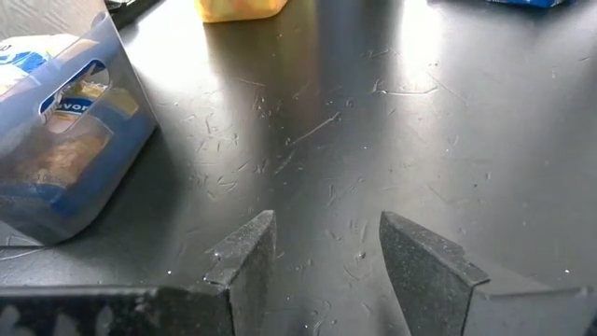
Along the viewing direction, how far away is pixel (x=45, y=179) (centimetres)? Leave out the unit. 15
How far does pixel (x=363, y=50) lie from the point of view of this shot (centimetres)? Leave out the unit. 27
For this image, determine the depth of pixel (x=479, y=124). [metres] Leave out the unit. 0.18
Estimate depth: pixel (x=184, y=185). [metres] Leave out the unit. 0.19
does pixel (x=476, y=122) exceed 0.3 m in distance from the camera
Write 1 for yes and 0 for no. 0
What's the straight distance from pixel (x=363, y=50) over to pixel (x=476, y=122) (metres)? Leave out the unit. 0.12
